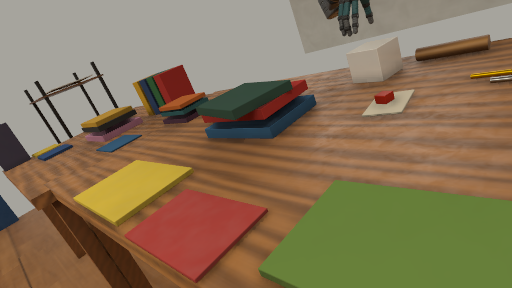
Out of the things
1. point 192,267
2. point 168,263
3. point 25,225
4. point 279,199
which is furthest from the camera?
point 25,225

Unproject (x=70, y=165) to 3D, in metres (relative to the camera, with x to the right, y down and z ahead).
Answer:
(-0.867, 0.101, 1.433)

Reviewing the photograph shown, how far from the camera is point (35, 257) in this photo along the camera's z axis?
2605 millimetres

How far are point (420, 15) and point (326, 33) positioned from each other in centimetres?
194.3

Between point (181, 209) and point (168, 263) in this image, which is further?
point (181, 209)

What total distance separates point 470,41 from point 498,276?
2.578ft

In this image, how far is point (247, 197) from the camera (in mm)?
580

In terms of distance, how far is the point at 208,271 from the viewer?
17.00 inches

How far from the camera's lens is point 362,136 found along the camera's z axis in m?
0.636

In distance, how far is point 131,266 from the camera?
1422 millimetres

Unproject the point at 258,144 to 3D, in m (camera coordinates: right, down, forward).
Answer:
(0.007, 0.001, 0.808)

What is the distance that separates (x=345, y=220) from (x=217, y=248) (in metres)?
0.192

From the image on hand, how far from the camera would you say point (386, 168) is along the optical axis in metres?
0.503

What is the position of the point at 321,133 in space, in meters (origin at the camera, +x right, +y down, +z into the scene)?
(0.155, -0.025, 0.726)

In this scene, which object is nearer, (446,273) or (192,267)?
(446,273)

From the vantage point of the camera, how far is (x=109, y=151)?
1.369m

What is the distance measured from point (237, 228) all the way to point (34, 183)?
1.295m

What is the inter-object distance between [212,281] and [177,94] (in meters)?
1.406

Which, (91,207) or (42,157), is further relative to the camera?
(42,157)

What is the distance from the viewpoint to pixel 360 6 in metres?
6.107

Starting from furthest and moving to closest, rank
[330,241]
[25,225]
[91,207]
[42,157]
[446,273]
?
[25,225]
[42,157]
[91,207]
[330,241]
[446,273]

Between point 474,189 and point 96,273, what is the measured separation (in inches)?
89.73

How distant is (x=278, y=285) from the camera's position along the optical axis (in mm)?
366
